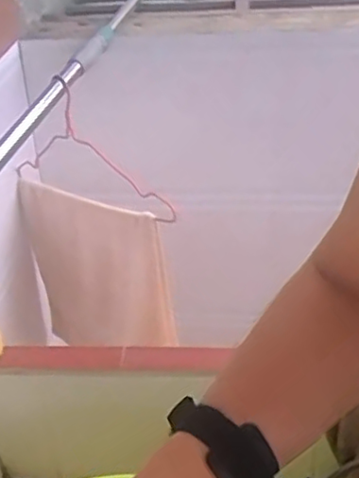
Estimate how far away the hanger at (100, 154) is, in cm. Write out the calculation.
Endpoints: (17, 166), (176, 220)
Real size ≈ 25.5 cm
Size in the image = √((176 - 17)² + (220 - 166)²) = 168 px
Focal length ≈ 640 px
Depth = focal length · real size / size in the image = 640 · 25.5 / 168 = 97.1 cm
